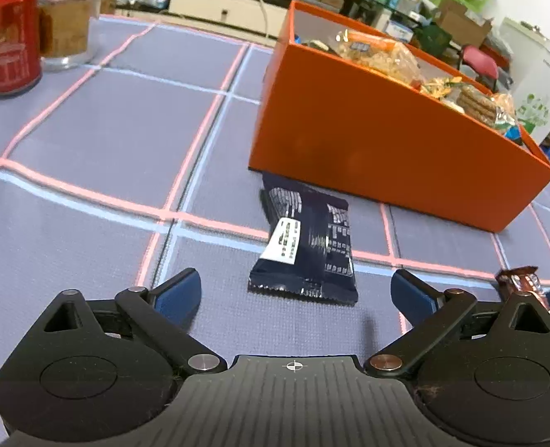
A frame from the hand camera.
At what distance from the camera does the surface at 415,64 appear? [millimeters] 217mm
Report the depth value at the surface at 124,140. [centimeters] 21.5cm
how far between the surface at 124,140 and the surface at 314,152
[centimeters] 14.6cm
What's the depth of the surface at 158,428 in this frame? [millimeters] 45mm
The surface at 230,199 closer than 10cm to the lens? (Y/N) N
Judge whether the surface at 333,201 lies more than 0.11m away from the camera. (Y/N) Y
